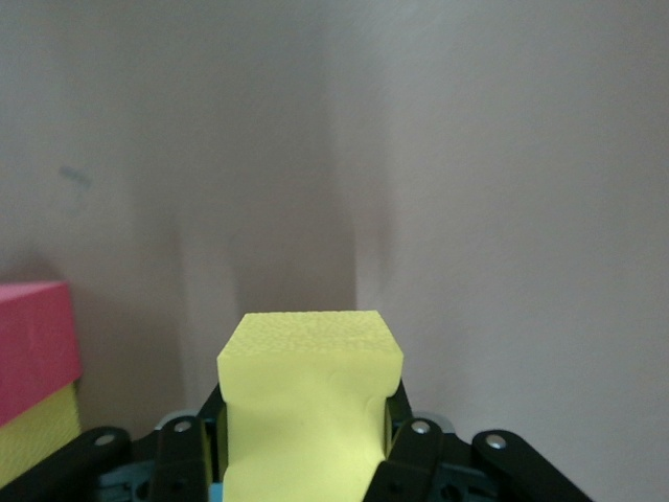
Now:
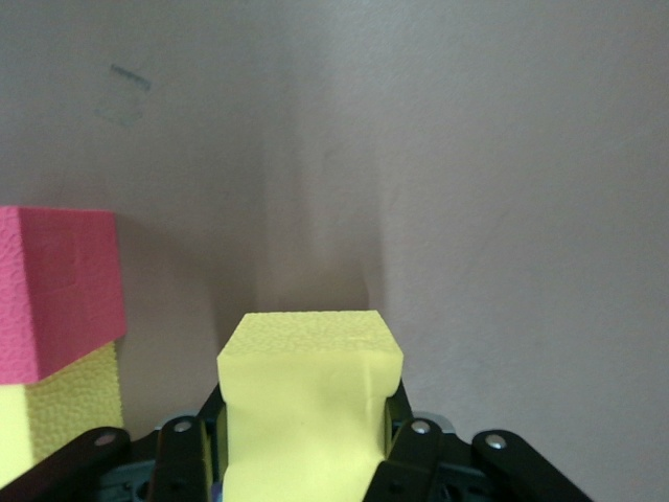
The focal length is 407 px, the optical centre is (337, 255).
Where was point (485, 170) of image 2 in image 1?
[362, 249]
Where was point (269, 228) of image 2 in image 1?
[186, 296]
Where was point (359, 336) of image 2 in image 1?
moved
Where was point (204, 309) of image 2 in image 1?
[139, 357]
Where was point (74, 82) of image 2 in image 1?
[32, 181]
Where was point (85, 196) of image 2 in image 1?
[45, 269]
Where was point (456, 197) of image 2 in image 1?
[337, 271]
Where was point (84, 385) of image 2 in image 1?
[42, 420]
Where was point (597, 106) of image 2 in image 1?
[459, 193]
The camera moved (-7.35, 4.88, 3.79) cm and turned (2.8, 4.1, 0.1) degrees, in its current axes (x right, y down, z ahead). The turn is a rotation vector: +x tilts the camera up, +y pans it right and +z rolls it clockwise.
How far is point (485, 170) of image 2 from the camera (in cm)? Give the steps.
Match in image 1: (362, 249)
Lens distortion: small
With the camera's turn undone = (362, 249) rotated by (-2.8, -4.1, -0.1) degrees = (333, 269)
Shift in x = 333 − 485 = -152 px
Pixels from centre = 333 − 337 = -4 px
Depth = (focal length × move right − pixels from centre × move ahead) ÷ shift = (407 × (-7.35) − (-4) × 3.79) ÷ (-152) = (-2991.45 − (-15.16)) ÷ (-152) = -2976.29 ÷ (-152) = 19.6 cm
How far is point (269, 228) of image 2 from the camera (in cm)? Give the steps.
Match in image 1: (186, 296)
Lens distortion: small
With the camera's turn undone = (186, 296) rotated by (-2.8, -4.1, -0.1) degrees = (151, 318)
Shift in x = 151 − 269 = -118 px
Pixels from centre = 151 − 337 = -186 px
Depth = (focal length × move right − pixels from centre × move ahead) ÷ shift = (407 × (-7.35) − (-186) × 3.79) ÷ (-118) = (-2991.45 − (-704.94)) ÷ (-118) = -2286.51 ÷ (-118) = 19.4 cm
